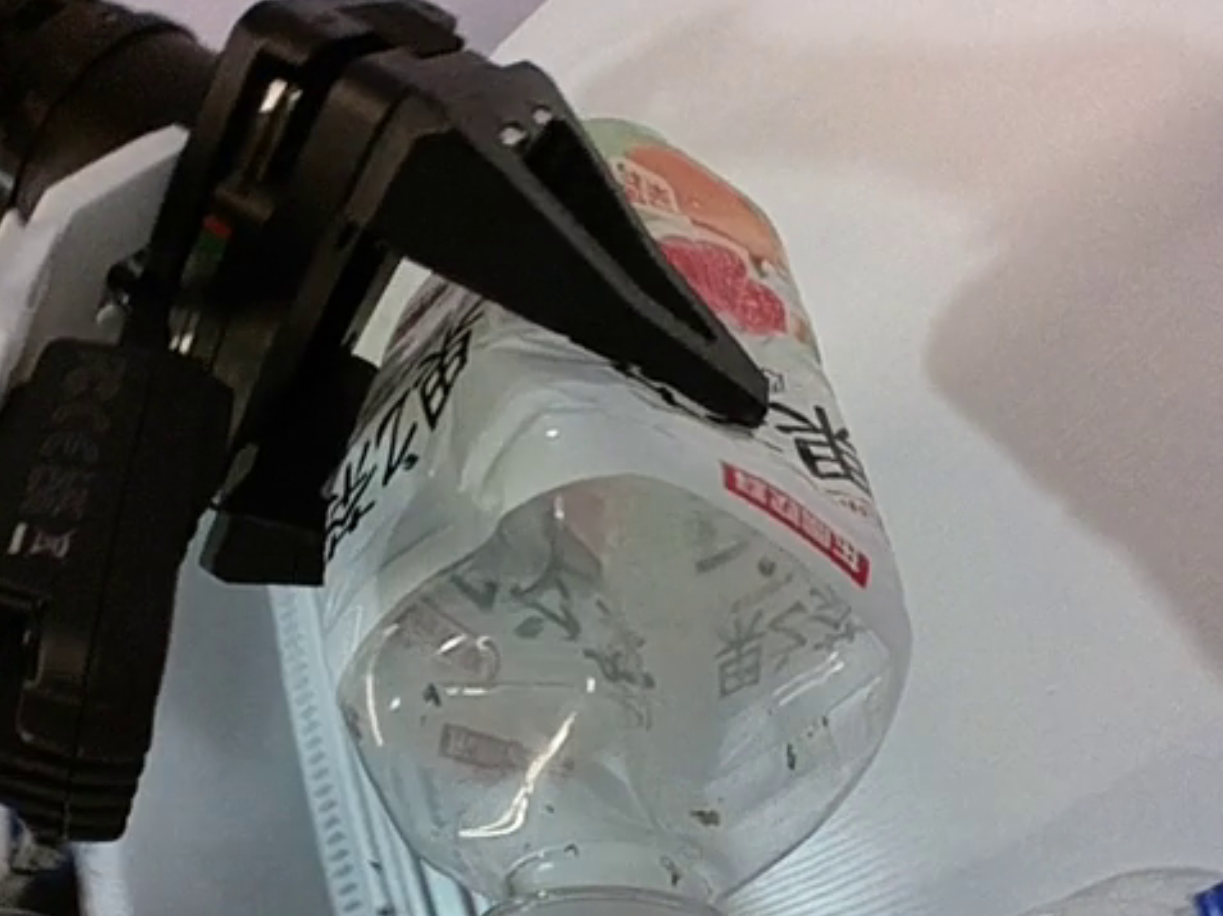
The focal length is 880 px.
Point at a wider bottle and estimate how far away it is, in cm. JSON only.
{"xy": [616, 619], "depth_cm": 11.0}
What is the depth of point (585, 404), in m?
0.114
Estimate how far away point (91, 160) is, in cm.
11.4
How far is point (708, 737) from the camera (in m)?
0.110
